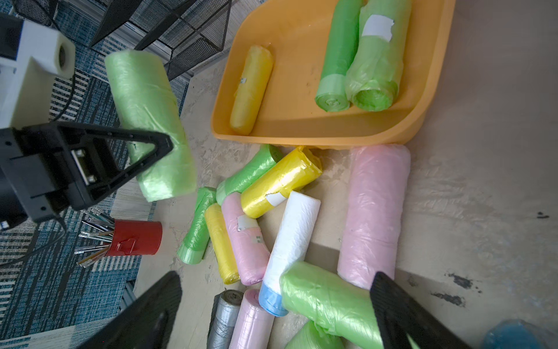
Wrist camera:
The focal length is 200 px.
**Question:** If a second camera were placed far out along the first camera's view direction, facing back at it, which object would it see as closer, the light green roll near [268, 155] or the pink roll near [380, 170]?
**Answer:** the light green roll

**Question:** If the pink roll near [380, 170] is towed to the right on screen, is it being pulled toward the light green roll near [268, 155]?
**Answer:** no

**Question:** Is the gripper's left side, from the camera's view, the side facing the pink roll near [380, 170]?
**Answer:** no

